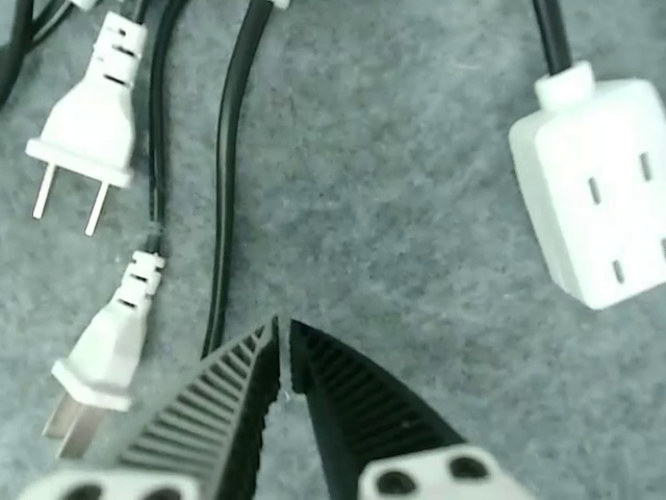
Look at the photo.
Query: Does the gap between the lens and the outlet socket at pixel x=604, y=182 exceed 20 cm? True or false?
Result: false
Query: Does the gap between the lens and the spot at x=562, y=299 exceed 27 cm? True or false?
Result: false
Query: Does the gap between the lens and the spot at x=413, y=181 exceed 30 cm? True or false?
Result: false
